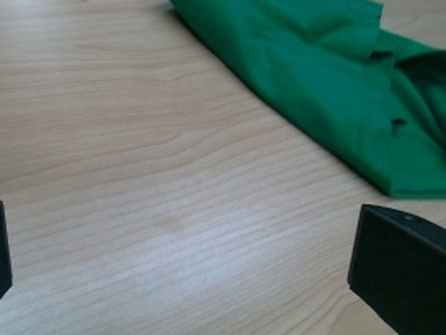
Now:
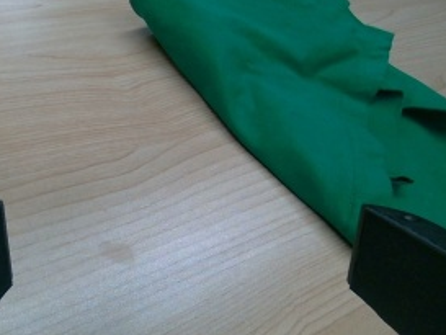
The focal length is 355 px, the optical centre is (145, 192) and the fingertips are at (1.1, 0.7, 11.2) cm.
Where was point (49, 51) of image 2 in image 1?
[97, 42]
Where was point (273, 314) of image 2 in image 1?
[311, 285]
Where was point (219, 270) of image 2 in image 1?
[260, 244]
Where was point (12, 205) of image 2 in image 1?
[70, 178]
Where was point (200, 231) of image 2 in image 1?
[242, 208]
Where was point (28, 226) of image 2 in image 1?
[87, 197]
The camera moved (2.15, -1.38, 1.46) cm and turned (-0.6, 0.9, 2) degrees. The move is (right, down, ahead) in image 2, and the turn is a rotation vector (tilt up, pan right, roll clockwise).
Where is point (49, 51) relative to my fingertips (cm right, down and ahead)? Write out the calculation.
In image 1: (97, 42)
Lens distortion: small
Without the rotation = (97, 42) rotated by (0.6, -0.9, -2) degrees = (86, 39)
Shift in x = 86 − 49 = 37 px
Pixels from centre = 86 − 145 = -59 px
Depth = (focal length × move right − pixels from centre × move ahead) ÷ shift = (355 × 2.15 − (-59) × 1.46) ÷ 37 = (763.25 − (-86.14)) ÷ 37 = 849.39 ÷ 37 = 23.0 cm
Right of the camera = (x − centre x) × depth ÷ focal length = (49 − 145) × 23.0 ÷ 355 = -6.2 cm
Down from the camera = (y − centre y) × depth ÷ focal length = (51 − 192) × 23.0 ÷ 355 = -9.1 cm
From the fingertips = (right, down, depth) − fingertips = (-6.2, -9.1, 23.0) − (1.1, 0.7, 11.2) = (-7.3, -9.8, 11.8) cm
Between the fingers? no
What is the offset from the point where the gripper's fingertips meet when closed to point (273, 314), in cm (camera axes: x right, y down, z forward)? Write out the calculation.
In image 1: (311, 285)
Lens distortion: small
Without the rotation = (311, 285) rotated by (0.6, -0.9, -2) degrees = (307, 275)
Shift in y = 275 − 314 = -39 px
Pixels from centre = 275 − 192 = 83 px
Depth = (focal length × move down − pixels from centre × move ahead) ÷ shift = (355 × (-1.38) − 83 × 1.46) ÷ (-39) = (-489.9 − 121.18) ÷ (-39) = -611.08 ÷ (-39) = 15.7 cm
Right of the camera = (x − centre x) × depth ÷ focal length = (273 − 145) × 15.7 ÷ 355 = 5.7 cm
Down from the camera = (y − centre y) × depth ÷ focal length = (314 − 192) × 15.7 ÷ 355 = 5.4 cm
From the fingertips = (right, down, depth) − fingertips = (5.7, 5.4, 15.7) − (1.1, 0.7, 11.2) = (4.6, 4.7, 4.5) cm
Between the fingers? no
